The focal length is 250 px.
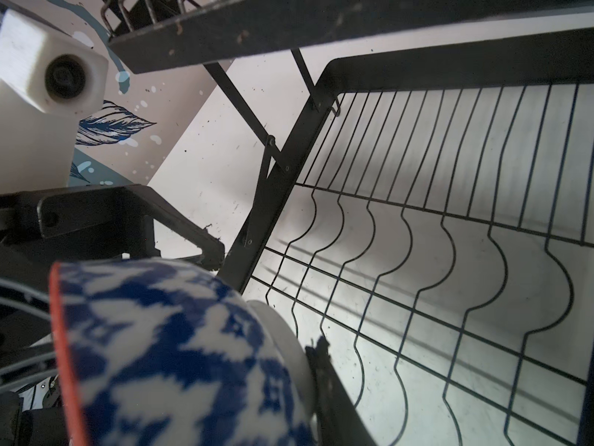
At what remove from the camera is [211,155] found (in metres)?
0.490

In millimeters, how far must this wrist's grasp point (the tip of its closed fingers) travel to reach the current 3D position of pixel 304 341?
180

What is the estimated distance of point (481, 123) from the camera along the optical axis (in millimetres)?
257

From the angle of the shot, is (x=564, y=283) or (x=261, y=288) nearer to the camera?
(x=564, y=283)

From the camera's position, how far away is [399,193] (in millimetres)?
262

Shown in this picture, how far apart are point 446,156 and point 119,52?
0.905 feet

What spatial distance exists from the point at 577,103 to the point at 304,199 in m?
0.263

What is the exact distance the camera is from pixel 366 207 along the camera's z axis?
0.272 metres

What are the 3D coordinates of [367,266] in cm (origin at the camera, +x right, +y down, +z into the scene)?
(6.9, 4.0, 25.3)

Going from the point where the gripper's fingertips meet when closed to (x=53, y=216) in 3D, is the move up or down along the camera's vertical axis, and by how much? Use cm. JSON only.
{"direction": "up", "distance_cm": 5.2}

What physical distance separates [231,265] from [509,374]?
0.815ft

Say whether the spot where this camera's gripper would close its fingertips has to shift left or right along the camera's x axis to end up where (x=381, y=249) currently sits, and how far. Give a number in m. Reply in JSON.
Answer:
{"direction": "right", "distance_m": 0.089}

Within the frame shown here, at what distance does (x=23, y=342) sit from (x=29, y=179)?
76 millimetres

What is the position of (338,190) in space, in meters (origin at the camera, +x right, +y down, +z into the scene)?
(0.048, -0.037, 0.301)

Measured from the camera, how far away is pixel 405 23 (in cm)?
6.2

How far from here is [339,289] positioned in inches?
10.27

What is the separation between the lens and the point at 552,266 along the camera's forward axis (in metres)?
0.199

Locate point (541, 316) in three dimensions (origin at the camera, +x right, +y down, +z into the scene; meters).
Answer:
(0.176, 0.063, 0.194)

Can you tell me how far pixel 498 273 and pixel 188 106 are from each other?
0.686 meters

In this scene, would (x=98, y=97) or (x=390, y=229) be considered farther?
(x=390, y=229)

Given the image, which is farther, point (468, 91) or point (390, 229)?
point (468, 91)

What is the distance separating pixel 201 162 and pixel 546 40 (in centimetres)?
48.7

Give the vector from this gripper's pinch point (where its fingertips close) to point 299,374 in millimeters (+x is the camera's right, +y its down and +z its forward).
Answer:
(8, -7, -19)

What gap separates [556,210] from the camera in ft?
0.677

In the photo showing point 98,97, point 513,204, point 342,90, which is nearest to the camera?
point 98,97

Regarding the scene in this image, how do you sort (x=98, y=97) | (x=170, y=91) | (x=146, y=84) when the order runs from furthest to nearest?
(x=170, y=91), (x=146, y=84), (x=98, y=97)

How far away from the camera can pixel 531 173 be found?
0.723 ft
